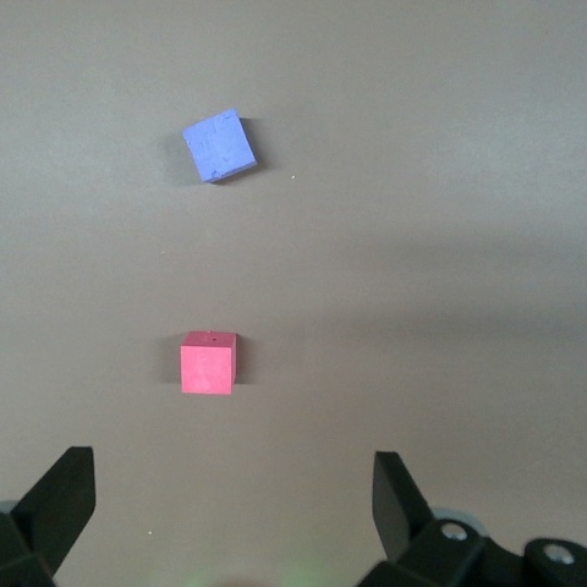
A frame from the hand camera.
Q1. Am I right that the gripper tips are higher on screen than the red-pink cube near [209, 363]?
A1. No

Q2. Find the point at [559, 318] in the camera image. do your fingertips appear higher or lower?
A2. Lower

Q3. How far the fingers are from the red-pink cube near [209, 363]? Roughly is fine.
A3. Roughly 16 in

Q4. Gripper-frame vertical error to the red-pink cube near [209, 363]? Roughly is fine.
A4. 2 in down

